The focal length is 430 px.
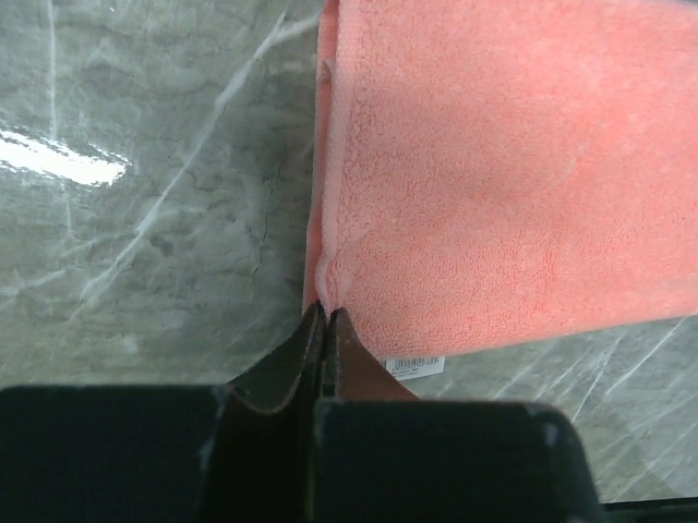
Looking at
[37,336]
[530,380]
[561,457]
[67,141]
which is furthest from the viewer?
[530,380]

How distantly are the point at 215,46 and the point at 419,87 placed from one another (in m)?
0.07

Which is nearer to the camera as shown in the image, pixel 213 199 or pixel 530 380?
pixel 213 199

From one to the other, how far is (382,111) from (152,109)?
0.07 m

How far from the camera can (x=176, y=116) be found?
0.13m

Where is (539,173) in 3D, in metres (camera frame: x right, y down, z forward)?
(0.076, -0.036, 0.169)

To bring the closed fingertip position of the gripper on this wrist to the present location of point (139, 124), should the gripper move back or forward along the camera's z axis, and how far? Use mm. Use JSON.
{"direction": "back", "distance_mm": 23}

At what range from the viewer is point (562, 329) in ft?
0.67

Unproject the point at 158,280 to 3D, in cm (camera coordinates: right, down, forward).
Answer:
(-6.6, 0.6, 14.8)

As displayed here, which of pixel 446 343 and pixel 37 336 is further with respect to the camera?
pixel 446 343

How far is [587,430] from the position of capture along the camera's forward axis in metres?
0.28

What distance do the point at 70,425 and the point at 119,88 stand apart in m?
0.12

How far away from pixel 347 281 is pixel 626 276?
0.472ft

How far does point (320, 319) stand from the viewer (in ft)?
0.42

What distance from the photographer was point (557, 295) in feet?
0.64

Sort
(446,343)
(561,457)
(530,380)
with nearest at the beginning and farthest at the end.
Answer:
(561,457) < (446,343) < (530,380)

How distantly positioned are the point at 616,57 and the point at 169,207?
172 mm

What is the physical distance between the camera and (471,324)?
185mm

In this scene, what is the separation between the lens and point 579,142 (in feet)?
0.55

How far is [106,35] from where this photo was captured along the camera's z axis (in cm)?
11.4

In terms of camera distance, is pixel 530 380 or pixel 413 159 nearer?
pixel 413 159

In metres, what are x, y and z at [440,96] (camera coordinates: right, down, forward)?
(0.032, -0.057, 0.145)

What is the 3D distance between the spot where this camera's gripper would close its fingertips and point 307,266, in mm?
22

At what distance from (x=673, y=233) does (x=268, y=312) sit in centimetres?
19.6

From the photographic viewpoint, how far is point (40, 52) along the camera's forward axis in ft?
0.37

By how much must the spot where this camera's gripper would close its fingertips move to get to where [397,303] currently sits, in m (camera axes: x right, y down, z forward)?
(0.026, -0.002, 0.021)

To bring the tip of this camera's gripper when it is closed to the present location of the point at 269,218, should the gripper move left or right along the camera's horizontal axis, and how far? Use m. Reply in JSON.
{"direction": "left", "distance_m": 0.021}
